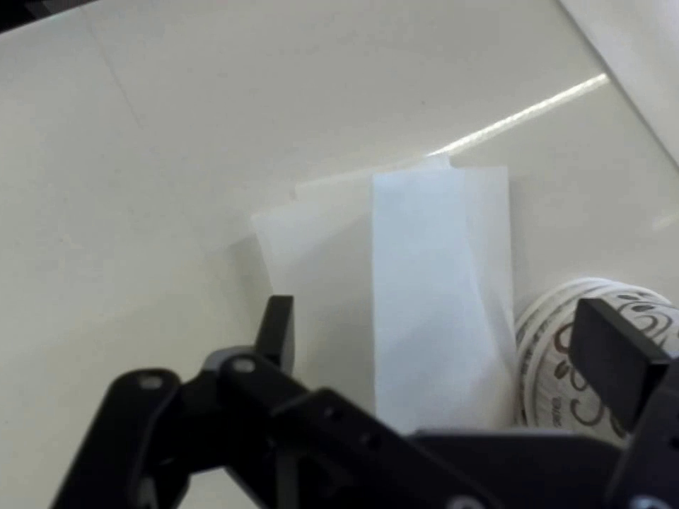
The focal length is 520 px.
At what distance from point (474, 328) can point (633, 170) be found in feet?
0.391

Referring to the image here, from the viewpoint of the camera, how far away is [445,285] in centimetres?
18.5

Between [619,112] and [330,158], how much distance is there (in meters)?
0.138

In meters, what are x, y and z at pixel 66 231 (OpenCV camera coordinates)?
(-0.098, -0.008, 0.185)

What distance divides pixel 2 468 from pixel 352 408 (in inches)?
6.44

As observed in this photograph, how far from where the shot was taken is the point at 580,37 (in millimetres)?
230

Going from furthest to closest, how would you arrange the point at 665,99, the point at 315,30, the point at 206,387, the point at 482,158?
the point at 665,99
the point at 482,158
the point at 315,30
the point at 206,387

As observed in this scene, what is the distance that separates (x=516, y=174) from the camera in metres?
0.229

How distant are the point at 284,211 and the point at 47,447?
0.124 metres

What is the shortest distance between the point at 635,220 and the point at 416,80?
127mm

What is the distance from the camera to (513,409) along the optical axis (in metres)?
0.222

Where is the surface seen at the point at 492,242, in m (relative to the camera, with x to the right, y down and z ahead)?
(0.059, -0.005, 0.202)

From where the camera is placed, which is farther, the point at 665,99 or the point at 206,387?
the point at 665,99

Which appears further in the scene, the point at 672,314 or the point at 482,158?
the point at 482,158

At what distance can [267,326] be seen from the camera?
13.5 cm

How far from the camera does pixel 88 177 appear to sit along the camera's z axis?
0.606ft

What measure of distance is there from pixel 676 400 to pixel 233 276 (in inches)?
5.85

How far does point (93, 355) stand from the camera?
0.627 ft

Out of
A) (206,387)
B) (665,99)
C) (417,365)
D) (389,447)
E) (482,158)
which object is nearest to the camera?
(389,447)

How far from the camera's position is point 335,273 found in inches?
8.36

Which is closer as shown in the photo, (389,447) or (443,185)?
(389,447)

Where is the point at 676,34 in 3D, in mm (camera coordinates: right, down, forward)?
(155, -102, 242)

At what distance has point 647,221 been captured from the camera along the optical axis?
0.818 feet
